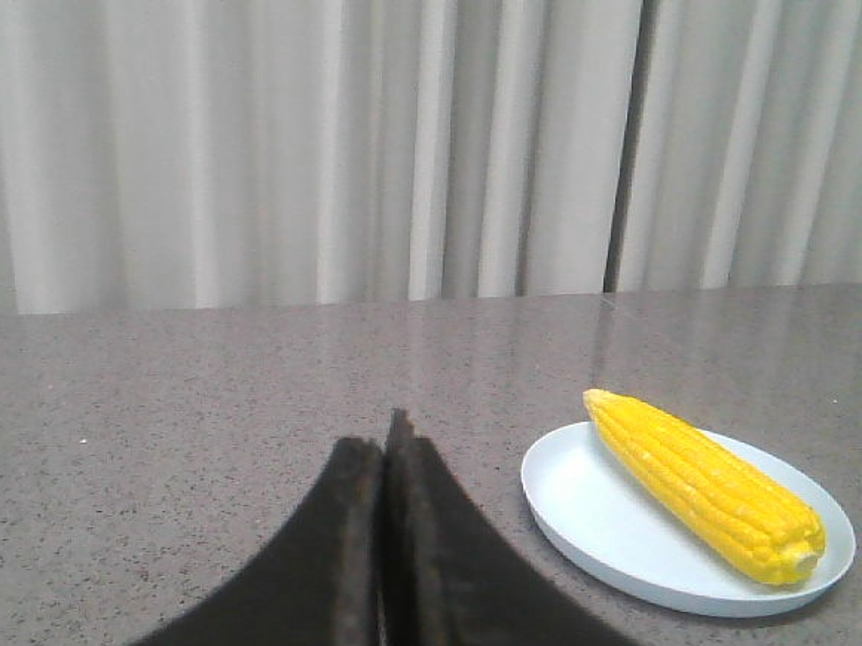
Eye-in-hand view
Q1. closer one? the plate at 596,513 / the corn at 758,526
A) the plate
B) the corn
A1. B) the corn

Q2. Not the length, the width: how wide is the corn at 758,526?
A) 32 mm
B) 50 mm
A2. B) 50 mm

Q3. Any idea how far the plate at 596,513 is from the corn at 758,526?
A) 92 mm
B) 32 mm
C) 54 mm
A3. A) 92 mm

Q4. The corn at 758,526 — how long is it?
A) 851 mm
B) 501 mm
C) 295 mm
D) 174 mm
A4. D) 174 mm

